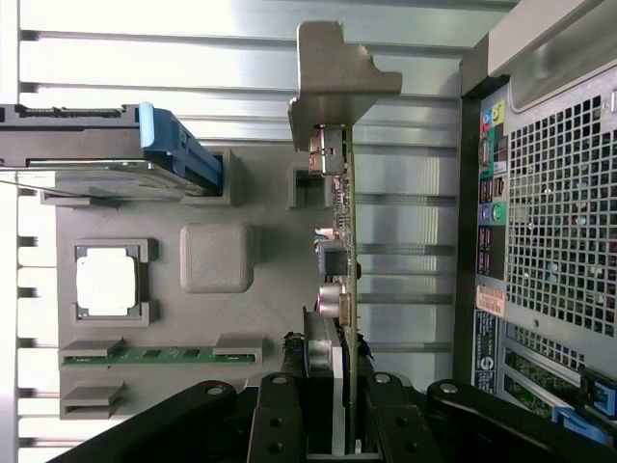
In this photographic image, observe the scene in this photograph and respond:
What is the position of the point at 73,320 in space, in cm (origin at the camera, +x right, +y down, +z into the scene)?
(-17.2, 6.2, 27.7)

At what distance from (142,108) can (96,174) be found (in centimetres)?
4.6

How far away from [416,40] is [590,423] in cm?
27.6

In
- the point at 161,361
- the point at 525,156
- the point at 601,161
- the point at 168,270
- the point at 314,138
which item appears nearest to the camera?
the point at 314,138

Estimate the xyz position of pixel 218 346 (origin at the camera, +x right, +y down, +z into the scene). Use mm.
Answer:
(-65, 81, 277)

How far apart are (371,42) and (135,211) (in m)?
0.227

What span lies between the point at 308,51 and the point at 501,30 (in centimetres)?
19.7

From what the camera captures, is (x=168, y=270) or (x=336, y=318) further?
(x=168, y=270)

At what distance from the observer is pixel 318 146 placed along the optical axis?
126 mm

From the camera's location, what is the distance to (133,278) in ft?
0.904

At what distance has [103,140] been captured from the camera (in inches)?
5.58

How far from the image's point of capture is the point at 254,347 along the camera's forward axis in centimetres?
27.3

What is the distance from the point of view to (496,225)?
0.263 metres

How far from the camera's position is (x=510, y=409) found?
0.299ft

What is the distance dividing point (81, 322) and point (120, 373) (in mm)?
50

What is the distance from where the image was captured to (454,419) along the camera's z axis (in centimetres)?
9.6

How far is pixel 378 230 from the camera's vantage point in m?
0.303

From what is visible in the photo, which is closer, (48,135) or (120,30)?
(48,135)

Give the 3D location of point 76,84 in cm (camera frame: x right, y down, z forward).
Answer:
(-18.2, -11.9, 29.6)

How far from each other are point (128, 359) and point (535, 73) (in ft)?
1.089

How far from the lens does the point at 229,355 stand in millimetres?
275

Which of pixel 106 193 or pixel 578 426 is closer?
pixel 578 426

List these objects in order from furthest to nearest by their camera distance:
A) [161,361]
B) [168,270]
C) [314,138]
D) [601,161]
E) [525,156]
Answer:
[168,270], [161,361], [525,156], [601,161], [314,138]
